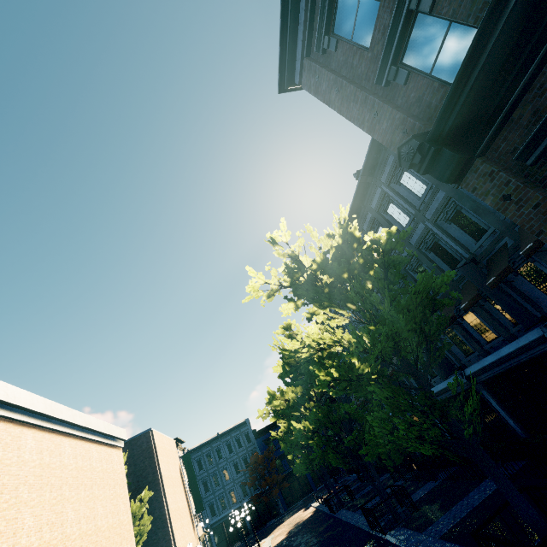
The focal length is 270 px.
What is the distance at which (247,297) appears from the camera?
9.01 metres

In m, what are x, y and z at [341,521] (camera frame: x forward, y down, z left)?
(19.08, 17.32, -4.74)

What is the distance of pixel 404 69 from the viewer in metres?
6.61

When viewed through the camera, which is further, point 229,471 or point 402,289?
point 229,471

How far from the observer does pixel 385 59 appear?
6793 mm

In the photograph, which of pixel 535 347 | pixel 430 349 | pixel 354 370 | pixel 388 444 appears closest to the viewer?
pixel 388 444

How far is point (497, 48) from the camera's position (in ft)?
15.4

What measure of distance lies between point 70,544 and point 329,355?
44.0 ft

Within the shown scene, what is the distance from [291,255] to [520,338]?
368 inches

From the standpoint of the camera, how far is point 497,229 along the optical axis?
971 cm

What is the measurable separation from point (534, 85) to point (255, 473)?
5078cm

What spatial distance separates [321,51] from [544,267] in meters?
10.1

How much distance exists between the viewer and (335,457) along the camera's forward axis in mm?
14102

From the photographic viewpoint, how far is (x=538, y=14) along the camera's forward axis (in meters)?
4.38

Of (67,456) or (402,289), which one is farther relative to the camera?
(67,456)

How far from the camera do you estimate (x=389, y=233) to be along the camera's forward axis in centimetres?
752

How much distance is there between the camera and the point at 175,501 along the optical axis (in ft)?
72.9

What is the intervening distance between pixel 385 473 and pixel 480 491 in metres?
16.4

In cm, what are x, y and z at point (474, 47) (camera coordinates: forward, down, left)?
(482, -398, -354)

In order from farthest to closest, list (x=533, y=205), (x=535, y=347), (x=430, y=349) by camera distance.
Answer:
(x=535, y=347) > (x=430, y=349) > (x=533, y=205)

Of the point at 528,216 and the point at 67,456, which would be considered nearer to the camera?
the point at 528,216

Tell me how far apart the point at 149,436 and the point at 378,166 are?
26.1m

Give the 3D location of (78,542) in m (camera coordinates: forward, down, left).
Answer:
(10.09, 9.92, 7.21)
